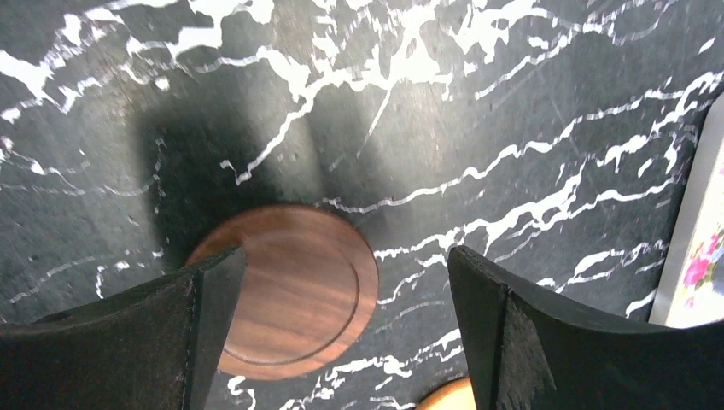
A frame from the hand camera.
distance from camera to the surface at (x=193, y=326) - 10.6 cm.
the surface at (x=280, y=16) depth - 13.2 cm.
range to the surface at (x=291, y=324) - 17.3 cm.
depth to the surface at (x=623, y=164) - 21.1 cm.
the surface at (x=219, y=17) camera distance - 12.7 cm.
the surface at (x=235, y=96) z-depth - 13.7 cm.
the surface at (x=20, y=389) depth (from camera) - 5.5 cm.
